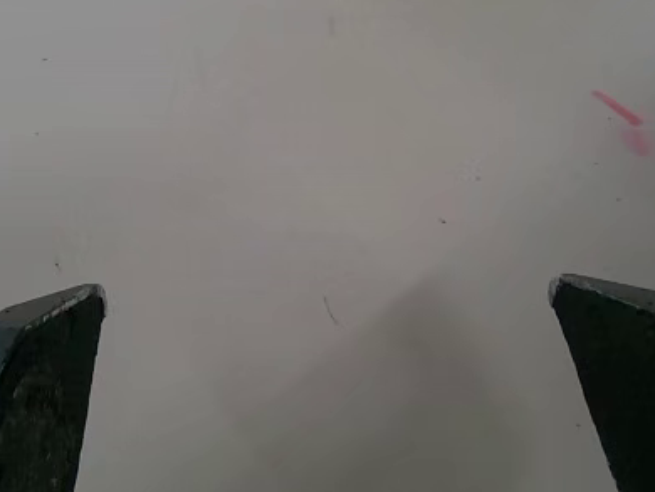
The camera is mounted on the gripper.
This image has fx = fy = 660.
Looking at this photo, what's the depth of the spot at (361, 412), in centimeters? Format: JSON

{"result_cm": 11.6}

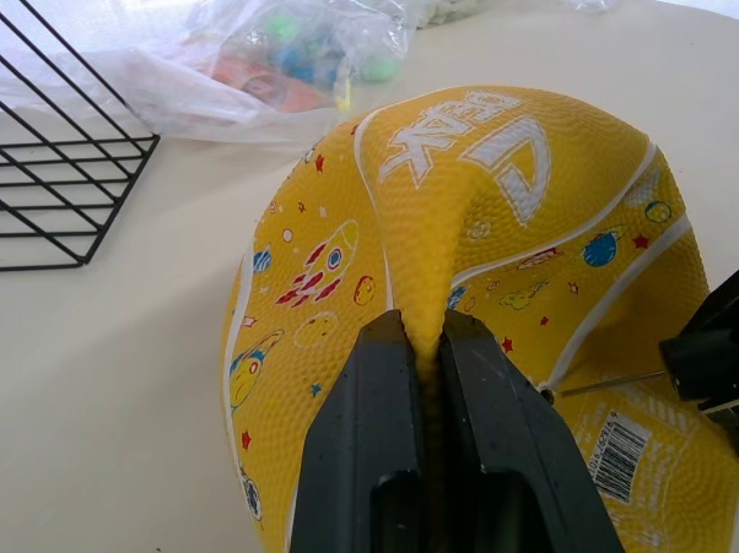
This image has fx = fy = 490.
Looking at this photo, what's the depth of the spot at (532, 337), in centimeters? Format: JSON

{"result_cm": 15.3}

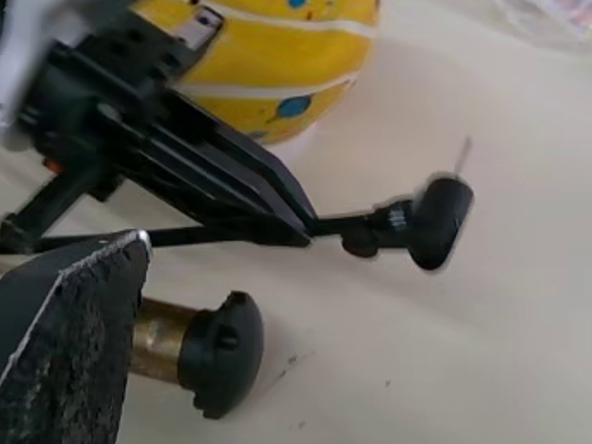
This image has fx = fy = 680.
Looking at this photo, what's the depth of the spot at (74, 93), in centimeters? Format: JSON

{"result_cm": 21.3}

